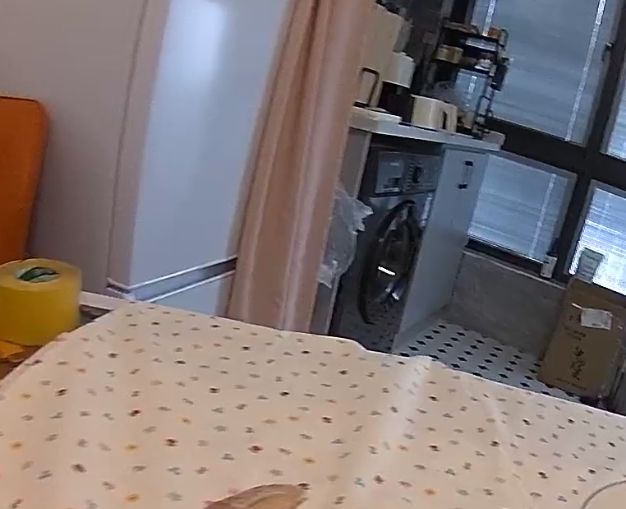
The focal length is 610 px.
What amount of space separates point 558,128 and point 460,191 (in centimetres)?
66.4

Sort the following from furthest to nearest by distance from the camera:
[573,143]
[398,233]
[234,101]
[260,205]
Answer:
[573,143]
[398,233]
[260,205]
[234,101]

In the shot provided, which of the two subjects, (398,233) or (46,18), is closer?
(46,18)

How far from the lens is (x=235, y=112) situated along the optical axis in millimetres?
1146

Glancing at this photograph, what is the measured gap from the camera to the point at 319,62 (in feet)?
4.08

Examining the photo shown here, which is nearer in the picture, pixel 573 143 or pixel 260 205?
pixel 260 205

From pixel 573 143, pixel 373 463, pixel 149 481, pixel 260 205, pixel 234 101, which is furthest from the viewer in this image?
pixel 573 143

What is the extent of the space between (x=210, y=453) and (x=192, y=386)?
3.37 inches

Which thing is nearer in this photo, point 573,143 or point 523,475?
point 523,475

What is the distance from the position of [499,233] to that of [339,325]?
138.8 cm

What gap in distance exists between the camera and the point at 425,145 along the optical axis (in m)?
2.02

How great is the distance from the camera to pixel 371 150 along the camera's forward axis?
1689 millimetres

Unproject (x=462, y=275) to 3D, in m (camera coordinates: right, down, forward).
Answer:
(0.712, 0.088, 2.886)

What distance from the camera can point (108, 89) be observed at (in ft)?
3.18

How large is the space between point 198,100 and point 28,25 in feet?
1.30

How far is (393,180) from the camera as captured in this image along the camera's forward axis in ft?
6.10

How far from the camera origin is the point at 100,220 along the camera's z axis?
39.65 inches

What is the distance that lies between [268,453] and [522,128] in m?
2.70

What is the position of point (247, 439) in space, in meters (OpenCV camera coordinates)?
(-0.045, 0.123, 0.397)

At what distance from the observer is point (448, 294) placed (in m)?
2.89

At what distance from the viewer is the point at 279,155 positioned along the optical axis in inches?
50.36

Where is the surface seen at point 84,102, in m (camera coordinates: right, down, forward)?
(-0.394, -0.278, 0.994)

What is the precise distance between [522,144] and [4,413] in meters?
2.78
